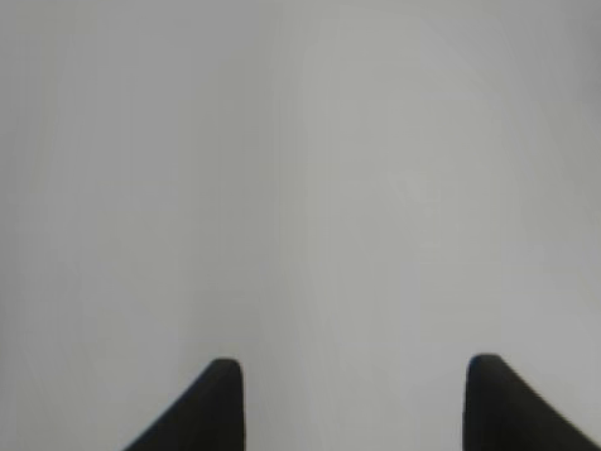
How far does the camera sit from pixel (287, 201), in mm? 430 mm or so.
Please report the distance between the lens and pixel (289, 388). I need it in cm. 38.4 cm from the camera.
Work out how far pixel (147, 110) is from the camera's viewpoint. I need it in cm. The depth is 46.5 cm.
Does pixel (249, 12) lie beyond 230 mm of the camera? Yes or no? yes
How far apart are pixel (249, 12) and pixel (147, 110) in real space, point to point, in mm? I get 113 mm.
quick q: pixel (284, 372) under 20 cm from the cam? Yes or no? no
